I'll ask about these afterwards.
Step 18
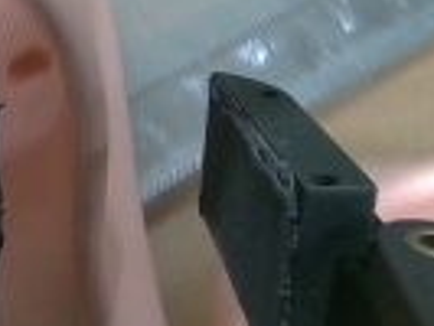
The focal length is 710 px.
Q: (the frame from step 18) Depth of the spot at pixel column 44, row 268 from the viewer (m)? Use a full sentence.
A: Judging by eye, the spot at pixel column 44, row 268 is 0.148 meters from the camera.
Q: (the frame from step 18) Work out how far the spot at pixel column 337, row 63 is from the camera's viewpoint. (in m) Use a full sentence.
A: Measured from the camera, the spot at pixel column 337, row 63 is 0.202 meters away.
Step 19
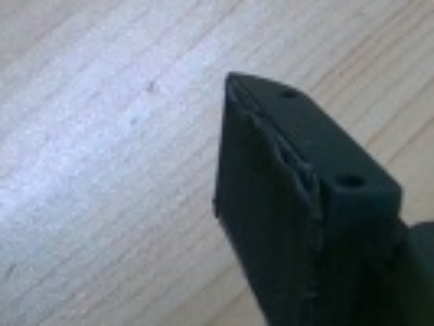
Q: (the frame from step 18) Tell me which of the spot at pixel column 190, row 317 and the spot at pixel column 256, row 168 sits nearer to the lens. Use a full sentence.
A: Between the spot at pixel column 190, row 317 and the spot at pixel column 256, row 168, the one that comes first in depth is the spot at pixel column 256, row 168.
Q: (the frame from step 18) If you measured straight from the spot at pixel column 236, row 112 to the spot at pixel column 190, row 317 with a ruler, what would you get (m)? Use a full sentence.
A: From the spot at pixel column 236, row 112 to the spot at pixel column 190, row 317 it is 0.077 meters.
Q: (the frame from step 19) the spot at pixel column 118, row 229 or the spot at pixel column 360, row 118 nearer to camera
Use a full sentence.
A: Looking at the spot at pixel column 118, row 229 and the spot at pixel column 360, row 118, what sits nearer the lens is the spot at pixel column 118, row 229.
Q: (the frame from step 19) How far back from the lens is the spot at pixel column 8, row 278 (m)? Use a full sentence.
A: The depth at the spot at pixel column 8, row 278 is 0.125 meters.
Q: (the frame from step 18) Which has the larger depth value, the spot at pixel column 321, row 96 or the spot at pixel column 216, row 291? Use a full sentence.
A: Between the spot at pixel column 321, row 96 and the spot at pixel column 216, row 291, the one lying at greater depth is the spot at pixel column 321, row 96.
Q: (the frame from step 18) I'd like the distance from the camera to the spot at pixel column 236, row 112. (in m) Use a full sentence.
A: The distance from the camera to the spot at pixel column 236, row 112 comes out to 0.101 meters.
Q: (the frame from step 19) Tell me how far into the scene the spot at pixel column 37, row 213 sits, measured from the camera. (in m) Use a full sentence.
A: The spot at pixel column 37, row 213 lies at roughly 0.132 meters from the camera.
